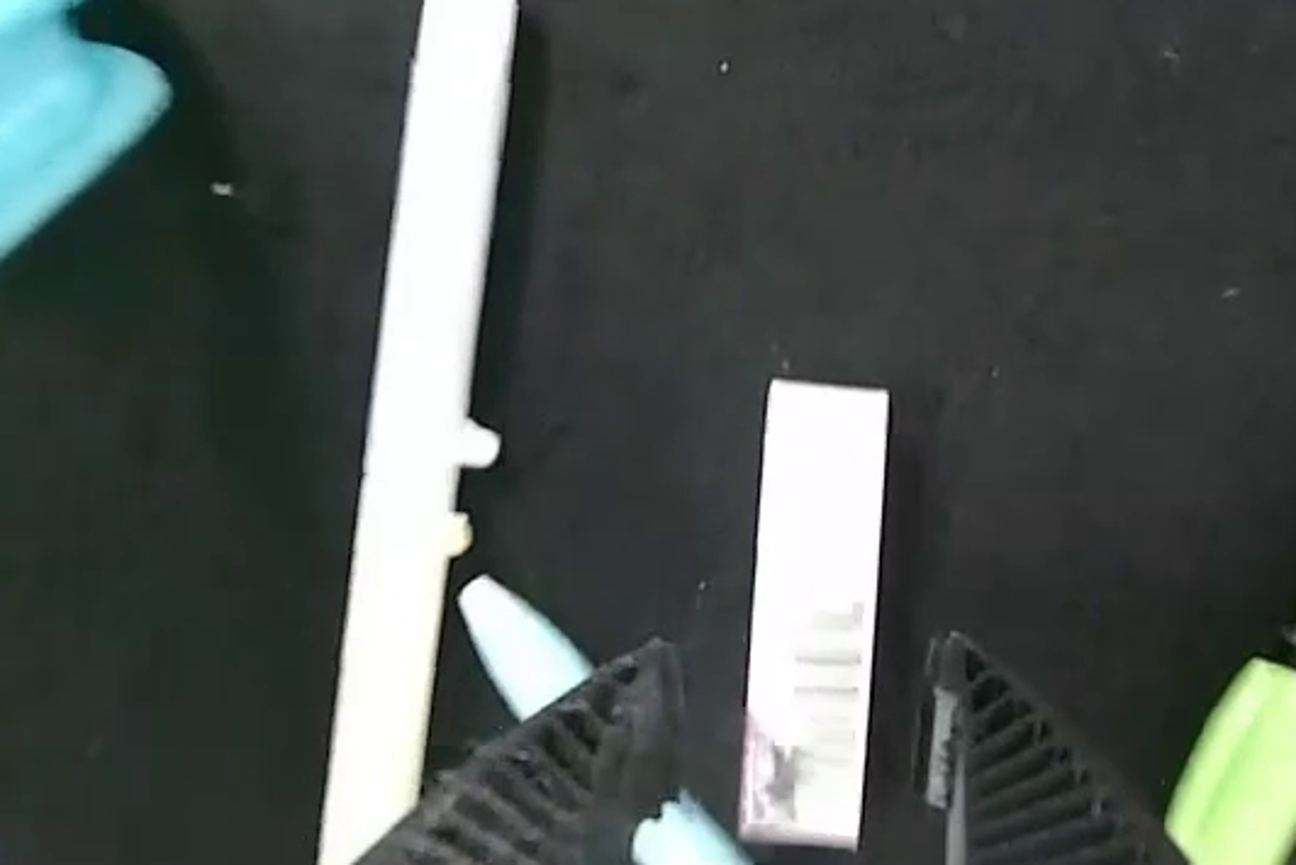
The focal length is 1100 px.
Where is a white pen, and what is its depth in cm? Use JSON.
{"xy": [422, 432], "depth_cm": 15.8}
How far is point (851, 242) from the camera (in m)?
0.162
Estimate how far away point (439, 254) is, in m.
0.157
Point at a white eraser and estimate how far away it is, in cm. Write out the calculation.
Position in the image: (817, 578)
Endpoints: (800, 844), (832, 384)
Span in the image = √((832 - 800)² + (844 - 384)²) = 461 px
Actual span ≈ 6.5 cm
Depth = focal length · actual span / span in the image = 1100 · 6.5 / 461 = 15.5 cm
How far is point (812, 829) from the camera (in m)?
0.157
